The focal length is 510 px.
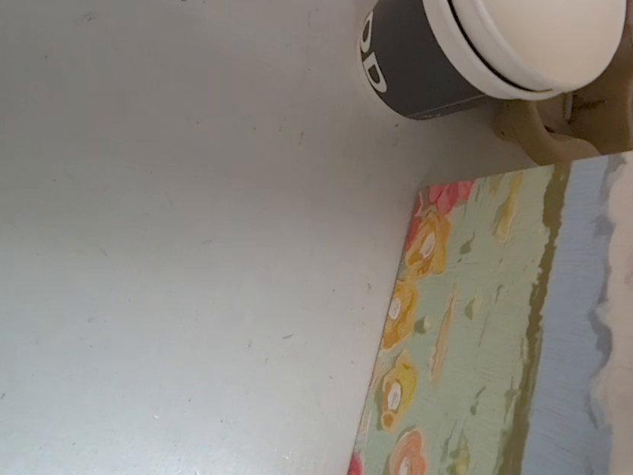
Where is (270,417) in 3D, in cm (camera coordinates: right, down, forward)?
(-1.9, 8.2, 26.8)

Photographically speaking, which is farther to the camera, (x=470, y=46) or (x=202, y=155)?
(x=202, y=155)

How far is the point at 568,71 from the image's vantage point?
0.586ft

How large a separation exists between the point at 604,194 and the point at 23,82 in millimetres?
228

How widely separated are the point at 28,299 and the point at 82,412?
4.8 centimetres

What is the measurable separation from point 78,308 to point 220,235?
0.060 m

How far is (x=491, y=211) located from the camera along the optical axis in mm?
206

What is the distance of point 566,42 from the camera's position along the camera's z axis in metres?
0.179

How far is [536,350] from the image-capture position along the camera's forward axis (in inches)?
6.26

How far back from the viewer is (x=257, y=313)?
26.7cm

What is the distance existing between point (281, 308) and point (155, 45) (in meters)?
0.126

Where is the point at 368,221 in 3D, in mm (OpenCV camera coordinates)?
(31, -8, 284)

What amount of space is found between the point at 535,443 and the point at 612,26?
6.26 inches

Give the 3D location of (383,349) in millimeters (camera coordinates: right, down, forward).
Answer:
(38, 57, 277)

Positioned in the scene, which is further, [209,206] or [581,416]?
[209,206]

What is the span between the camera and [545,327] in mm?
157

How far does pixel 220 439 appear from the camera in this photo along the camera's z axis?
261mm

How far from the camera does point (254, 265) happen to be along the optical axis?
0.267 m

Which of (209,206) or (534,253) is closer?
(534,253)

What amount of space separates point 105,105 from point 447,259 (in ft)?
0.523

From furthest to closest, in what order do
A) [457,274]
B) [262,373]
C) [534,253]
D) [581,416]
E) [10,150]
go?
[262,373], [10,150], [457,274], [534,253], [581,416]

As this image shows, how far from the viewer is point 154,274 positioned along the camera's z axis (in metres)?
0.255

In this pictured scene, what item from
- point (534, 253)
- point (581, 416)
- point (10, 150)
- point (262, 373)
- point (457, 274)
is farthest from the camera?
point (262, 373)
